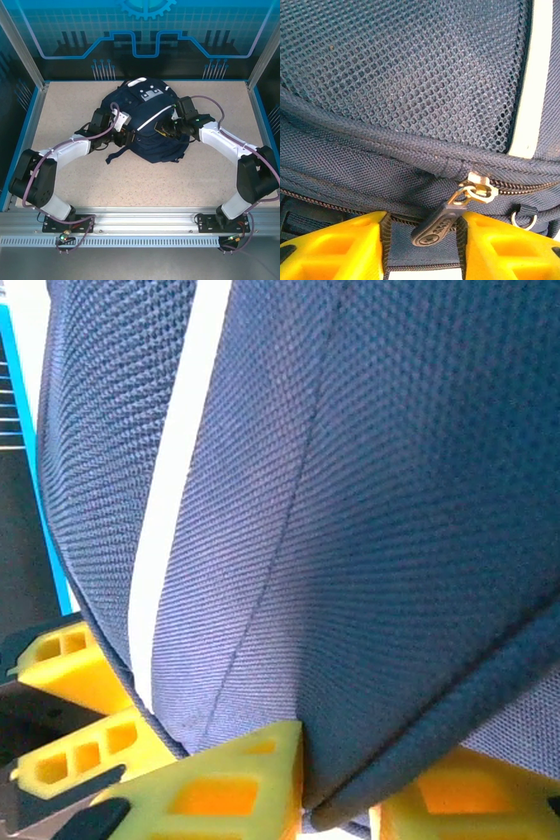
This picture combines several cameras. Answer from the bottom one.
How far off is the backpack seen at column 454, row 442 from whoever took this picture?
(A) 49 mm (B) 101 mm
A

Of point column 337, row 747 and point column 230, row 729, which sits deeper in the scene?
(A) point column 337, row 747 (B) point column 230, row 729
B

distance from camera to point column 439, row 822?
(A) 57 mm (B) 124 mm
A

